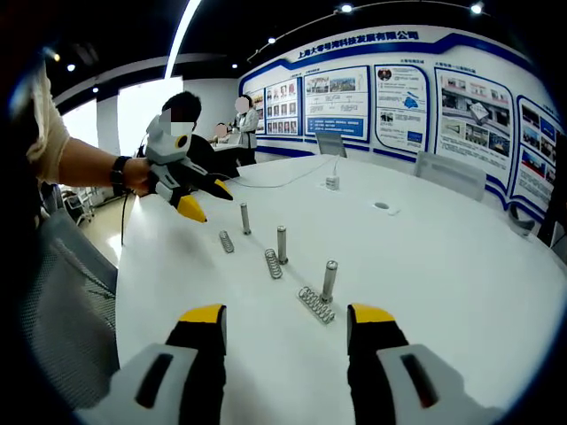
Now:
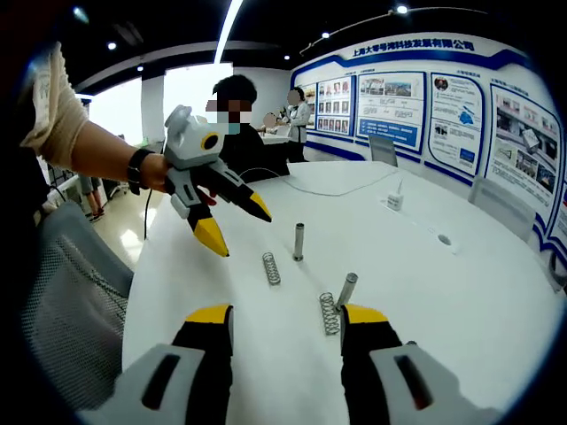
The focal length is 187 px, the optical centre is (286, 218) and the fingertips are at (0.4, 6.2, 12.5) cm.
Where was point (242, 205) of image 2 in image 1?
[208, 190]
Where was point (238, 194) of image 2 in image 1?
[205, 181]
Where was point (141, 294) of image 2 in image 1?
[127, 292]
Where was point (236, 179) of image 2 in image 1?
[202, 170]
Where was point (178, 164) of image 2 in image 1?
[159, 160]
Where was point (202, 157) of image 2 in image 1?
[176, 154]
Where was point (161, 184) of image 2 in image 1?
[143, 181]
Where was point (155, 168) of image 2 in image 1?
[137, 167]
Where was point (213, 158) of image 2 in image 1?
[183, 156]
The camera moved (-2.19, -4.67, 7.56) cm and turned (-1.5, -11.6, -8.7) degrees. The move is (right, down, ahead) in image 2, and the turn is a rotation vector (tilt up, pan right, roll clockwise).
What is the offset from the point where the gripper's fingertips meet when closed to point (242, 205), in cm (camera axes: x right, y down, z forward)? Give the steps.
Match in image 1: (208, 190)
Lens distortion: too large to triangulate
Depth by eye ≈ 26.4 cm
Right of the camera ≈ -6.4 cm
Down from the camera ≈ -1.9 cm
Offset = (right, down, depth) − fingertips = (-6.4, -1.9, 26.4) − (0.4, 6.2, 12.5) = (-6.8, -8.1, 13.9) cm
Between the fingers? no
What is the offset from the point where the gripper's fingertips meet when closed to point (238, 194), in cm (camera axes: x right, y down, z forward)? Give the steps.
Match in image 1: (205, 181)
Lens distortion: too large to triangulate
Depth by eye ≈ 25.9 cm
Right of the camera ≈ -6.9 cm
Down from the camera ≈ -3.5 cm
Offset = (right, down, depth) − fingertips = (-6.9, -3.5, 25.9) − (0.4, 6.2, 12.5) = (-7.3, -9.7, 13.4) cm
Between the fingers? no
